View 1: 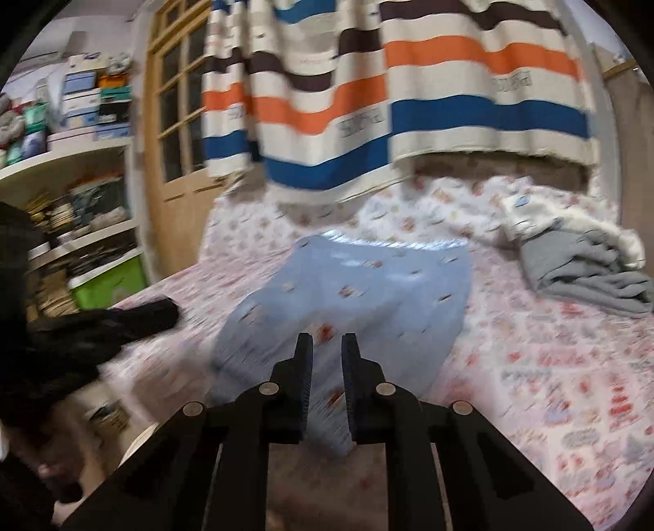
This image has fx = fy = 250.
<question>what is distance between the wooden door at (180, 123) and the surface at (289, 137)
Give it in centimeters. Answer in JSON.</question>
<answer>{"estimate_cm": 88.0}</answer>
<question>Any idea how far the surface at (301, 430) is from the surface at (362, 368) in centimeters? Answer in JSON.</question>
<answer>{"estimate_cm": 3.8}</answer>
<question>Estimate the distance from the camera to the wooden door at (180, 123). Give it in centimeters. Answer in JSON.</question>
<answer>{"estimate_cm": 89.4}</answer>
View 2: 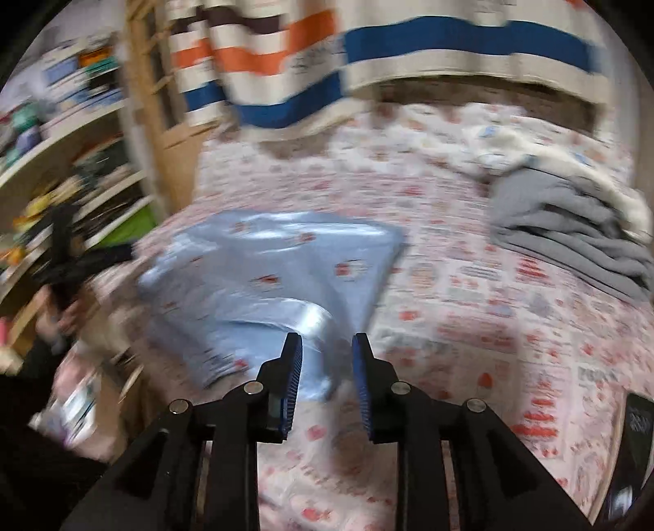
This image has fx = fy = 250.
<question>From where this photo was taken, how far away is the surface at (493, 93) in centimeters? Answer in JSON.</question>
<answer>{"estimate_cm": 33.9}</answer>
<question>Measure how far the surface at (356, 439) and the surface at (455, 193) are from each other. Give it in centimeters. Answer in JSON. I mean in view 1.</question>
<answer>{"estimate_cm": 52.3}</answer>
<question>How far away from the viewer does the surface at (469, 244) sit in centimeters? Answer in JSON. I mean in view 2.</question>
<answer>{"estimate_cm": 25.1}</answer>
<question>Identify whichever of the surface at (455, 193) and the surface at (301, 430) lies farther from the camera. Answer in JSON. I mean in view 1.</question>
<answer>{"estimate": "surface at (455, 193)"}</answer>
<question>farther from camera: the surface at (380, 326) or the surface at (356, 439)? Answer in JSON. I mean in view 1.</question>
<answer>{"estimate": "surface at (380, 326)"}</answer>
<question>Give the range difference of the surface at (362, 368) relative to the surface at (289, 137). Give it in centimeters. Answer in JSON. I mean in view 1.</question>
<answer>{"estimate_cm": -37.6}</answer>
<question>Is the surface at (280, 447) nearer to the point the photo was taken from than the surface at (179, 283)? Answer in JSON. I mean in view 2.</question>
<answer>{"estimate": true}</answer>
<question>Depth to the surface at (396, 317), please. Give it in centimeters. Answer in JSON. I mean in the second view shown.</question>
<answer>{"estimate_cm": 19.6}</answer>
